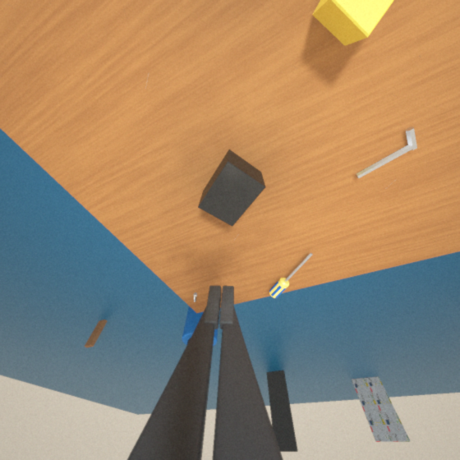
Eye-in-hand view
Comparing distances from the fingertips to the box located at x=232, y=189 and to the hex key, the shorter one belongs to the box.
By my estimate, the screwdriver is 33.6 cm from the camera.
The arm's lateral step to align the jaws with the screwdriver is 9.5 cm to the right.
The horizontal offset in the image from the tool tip to the surface at x=275, y=284 is 8.3 cm to the right.
In camera coordinates, the surface at x=275, y=284 has a depth of 34.7 cm.
Taken left-right from the claw, the surface at x=308, y=225 is located 11.3 cm to the right.
Counting only the direction the gripper points, the surface at x=232, y=273 is ahead of the jaw tips by 15.9 cm.
The approach-axis offset between the TCP and the surface at x=308, y=225 is 15.9 cm.
